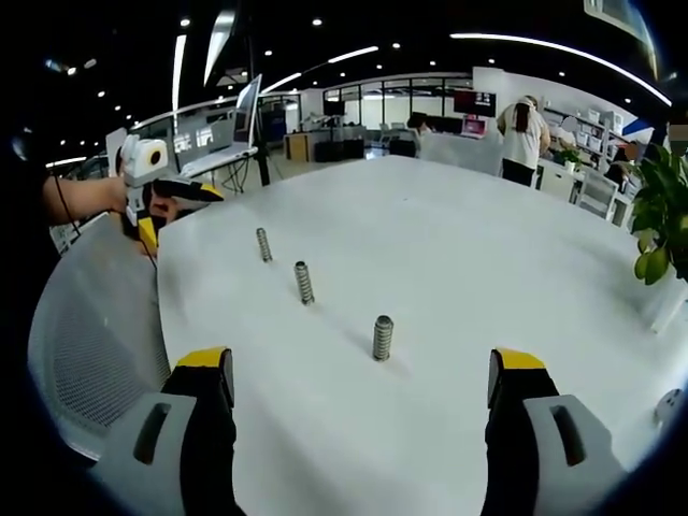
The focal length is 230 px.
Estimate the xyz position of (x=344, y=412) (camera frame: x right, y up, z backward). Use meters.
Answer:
(-0.008, -0.134, -0.161)

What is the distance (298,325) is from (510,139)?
7.935ft

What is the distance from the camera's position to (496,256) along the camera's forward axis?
33.9 cm

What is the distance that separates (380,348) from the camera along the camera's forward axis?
19.7 centimetres

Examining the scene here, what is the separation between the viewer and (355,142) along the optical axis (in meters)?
5.007

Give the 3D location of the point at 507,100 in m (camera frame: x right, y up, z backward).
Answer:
(2.860, 2.852, -2.757)

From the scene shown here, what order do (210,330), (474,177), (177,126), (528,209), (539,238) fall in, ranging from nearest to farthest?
(210,330)
(539,238)
(528,209)
(474,177)
(177,126)

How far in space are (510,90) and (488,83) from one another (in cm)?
57.3

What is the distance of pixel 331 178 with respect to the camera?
30.33 inches

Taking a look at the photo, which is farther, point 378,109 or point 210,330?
point 378,109

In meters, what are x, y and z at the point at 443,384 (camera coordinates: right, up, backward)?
(0.083, -0.120, -0.175)

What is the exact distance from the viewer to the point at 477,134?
2730 mm

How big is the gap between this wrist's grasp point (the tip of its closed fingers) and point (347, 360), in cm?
9.2

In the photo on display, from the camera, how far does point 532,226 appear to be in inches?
17.14

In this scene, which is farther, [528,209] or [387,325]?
[528,209]

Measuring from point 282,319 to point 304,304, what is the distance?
0.035 meters

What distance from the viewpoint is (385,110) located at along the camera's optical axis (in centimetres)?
497.1

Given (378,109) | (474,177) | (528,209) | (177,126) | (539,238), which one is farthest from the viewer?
(378,109)

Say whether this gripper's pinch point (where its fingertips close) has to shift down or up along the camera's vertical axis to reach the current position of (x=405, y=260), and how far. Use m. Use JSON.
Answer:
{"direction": "up", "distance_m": 0.052}

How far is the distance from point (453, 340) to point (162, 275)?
19.59 inches

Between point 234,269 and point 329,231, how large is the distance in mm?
189

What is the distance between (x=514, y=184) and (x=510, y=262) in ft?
2.243

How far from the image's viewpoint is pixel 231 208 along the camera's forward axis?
608mm

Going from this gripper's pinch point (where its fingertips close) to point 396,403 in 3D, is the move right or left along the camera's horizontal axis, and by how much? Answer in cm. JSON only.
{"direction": "right", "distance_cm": 3.3}

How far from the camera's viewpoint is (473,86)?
3.361m

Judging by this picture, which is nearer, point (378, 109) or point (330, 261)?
point (330, 261)

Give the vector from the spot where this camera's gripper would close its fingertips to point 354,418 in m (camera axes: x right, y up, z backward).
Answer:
(-0.003, -0.076, -0.030)
